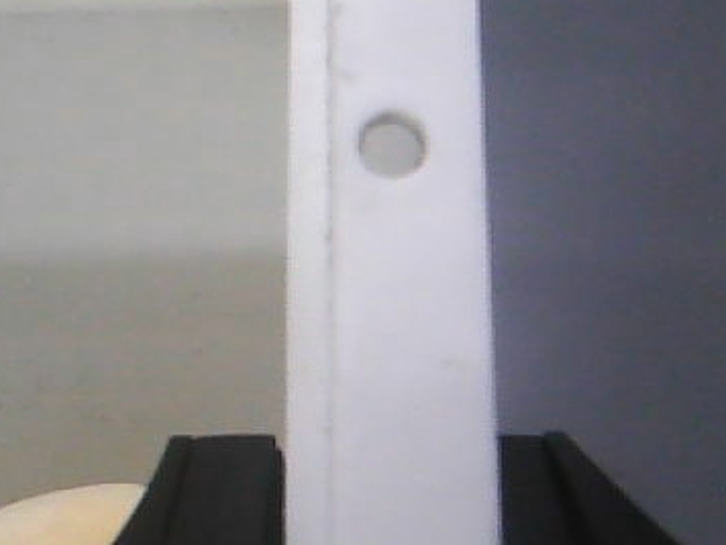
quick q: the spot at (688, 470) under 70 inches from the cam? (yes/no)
Yes
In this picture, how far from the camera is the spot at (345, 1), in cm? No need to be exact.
Roughly 9 centimeters.
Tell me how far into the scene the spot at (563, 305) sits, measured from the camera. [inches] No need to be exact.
Depth: 46 inches.
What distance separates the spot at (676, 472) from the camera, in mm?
I'd estimate 1124 millimeters.
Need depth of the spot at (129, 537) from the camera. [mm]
Depth: 95 millimeters.
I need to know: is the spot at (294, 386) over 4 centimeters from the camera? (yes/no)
Yes
